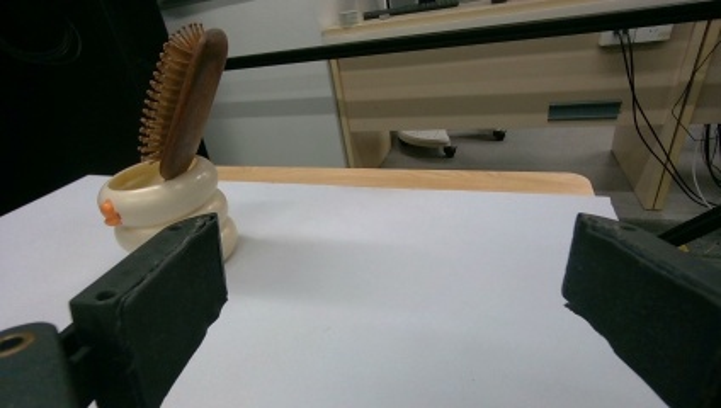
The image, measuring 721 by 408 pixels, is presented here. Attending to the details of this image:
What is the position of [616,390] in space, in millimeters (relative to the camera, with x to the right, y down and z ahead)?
(142, 103, 203)

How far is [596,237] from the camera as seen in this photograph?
8.2 centimetres

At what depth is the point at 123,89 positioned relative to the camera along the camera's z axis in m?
1.43

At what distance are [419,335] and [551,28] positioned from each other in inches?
36.75

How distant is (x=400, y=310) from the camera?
0.28 m

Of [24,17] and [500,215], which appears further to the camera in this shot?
[24,17]

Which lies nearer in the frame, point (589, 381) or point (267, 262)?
point (589, 381)

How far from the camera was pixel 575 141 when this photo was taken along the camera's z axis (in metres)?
1.90

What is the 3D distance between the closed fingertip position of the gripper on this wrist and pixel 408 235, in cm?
25.2

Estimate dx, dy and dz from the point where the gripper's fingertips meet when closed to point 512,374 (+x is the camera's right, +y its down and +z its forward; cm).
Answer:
(8.3, 9.6, 10.7)

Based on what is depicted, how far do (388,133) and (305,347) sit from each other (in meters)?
1.92

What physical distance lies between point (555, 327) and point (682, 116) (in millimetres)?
1315

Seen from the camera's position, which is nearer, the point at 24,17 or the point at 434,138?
the point at 24,17

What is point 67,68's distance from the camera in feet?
4.39

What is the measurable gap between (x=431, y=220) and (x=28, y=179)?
151.3 centimetres

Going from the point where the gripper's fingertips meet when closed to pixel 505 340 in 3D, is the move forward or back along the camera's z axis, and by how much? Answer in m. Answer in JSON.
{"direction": "forward", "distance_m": 0.128}

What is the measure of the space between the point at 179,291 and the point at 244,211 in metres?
0.39

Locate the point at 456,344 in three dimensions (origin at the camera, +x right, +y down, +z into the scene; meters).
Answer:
(0.064, 0.093, 0.244)

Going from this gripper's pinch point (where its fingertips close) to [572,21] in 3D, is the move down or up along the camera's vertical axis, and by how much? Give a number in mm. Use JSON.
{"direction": "up", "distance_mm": 443}

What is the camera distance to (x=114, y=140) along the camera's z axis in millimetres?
1497

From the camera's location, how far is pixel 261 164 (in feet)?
6.00

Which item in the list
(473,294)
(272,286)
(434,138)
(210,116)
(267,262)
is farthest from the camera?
(434,138)

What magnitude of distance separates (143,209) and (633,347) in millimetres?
323

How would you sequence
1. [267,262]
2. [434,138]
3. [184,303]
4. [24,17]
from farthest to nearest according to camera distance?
1. [434,138]
2. [24,17]
3. [267,262]
4. [184,303]

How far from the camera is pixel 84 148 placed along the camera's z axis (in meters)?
1.41

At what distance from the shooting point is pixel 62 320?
323mm

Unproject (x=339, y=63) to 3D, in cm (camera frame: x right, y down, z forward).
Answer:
(-8.0, -55.3, 145.8)
